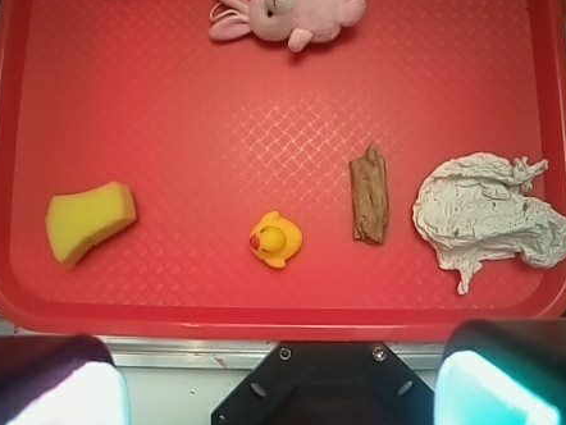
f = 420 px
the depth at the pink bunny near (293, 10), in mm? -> I'd say 299 millimeters.
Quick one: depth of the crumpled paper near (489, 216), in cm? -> 28 centimeters.
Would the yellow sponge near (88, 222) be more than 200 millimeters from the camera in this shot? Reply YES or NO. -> YES
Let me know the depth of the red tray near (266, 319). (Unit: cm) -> That's 29 centimeters.
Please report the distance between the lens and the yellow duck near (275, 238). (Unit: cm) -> Estimated at 29 centimeters.
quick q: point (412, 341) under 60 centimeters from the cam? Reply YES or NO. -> YES
